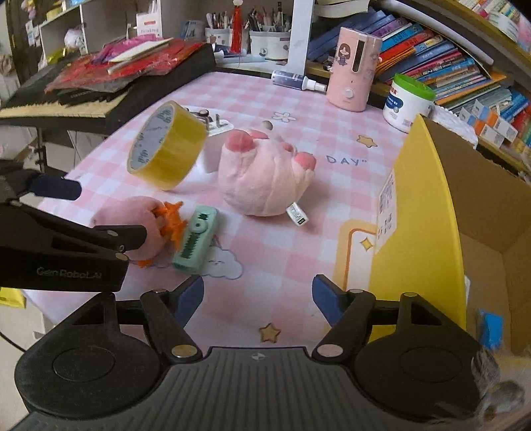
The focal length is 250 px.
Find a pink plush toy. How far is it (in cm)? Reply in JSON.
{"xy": [262, 172], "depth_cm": 19.3}
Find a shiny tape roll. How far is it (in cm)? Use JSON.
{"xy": [166, 147], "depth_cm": 20.8}
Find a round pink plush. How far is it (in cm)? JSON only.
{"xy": [135, 210], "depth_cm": 17.6}
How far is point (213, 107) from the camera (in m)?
0.391
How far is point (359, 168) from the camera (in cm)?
30.5
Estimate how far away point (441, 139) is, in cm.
18.5
